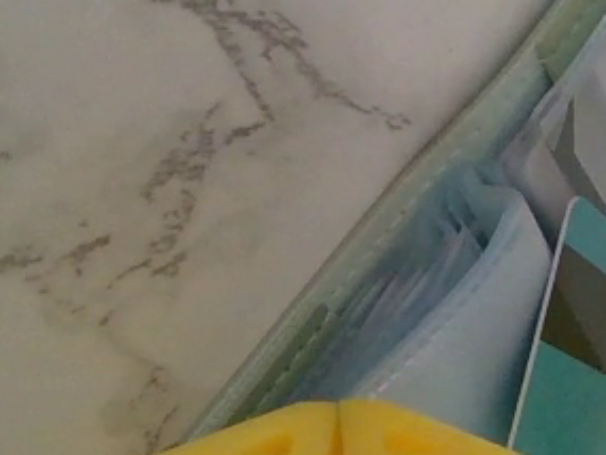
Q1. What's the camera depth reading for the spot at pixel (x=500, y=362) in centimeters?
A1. 10.3 centimeters

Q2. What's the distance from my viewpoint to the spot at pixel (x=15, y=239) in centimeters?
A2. 7.6 centimeters

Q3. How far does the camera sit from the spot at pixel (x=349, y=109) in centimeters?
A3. 9.6 centimeters

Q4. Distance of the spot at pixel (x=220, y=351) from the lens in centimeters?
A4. 9.6 centimeters

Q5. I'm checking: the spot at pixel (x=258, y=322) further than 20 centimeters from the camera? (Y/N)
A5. N

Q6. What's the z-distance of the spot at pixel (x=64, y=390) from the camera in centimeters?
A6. 8.5 centimeters

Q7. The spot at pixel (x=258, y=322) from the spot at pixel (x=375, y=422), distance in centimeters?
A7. 2.1 centimeters

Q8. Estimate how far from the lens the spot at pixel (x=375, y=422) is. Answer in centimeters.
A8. 8.4 centimeters

